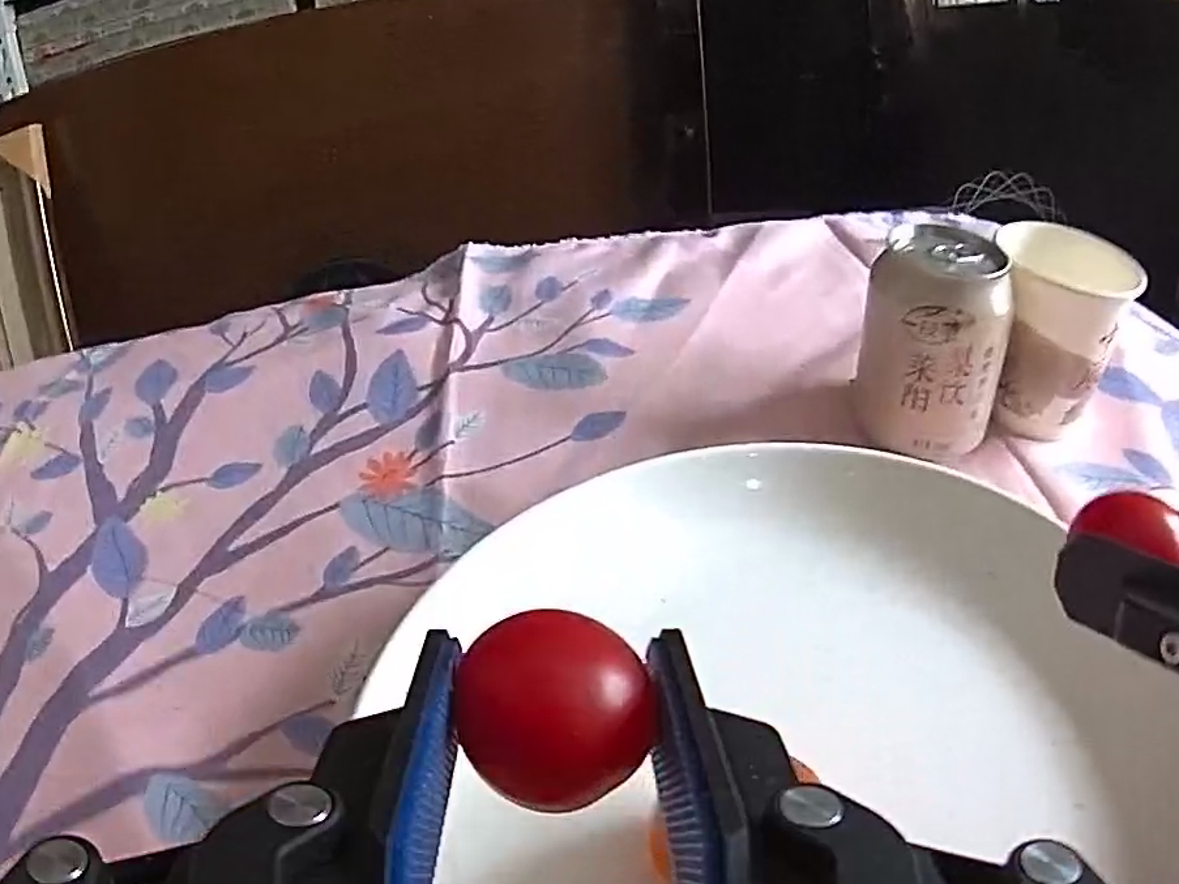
The real-world width of the red tomato at x=550, y=696 is close to 29 mm.
The image puts the white plate at x=862, y=602 at a depth of 259 mm.
The 3D distance between the red tomato at x=550, y=696 and the white plate at x=862, y=602 comes to 189 mm.
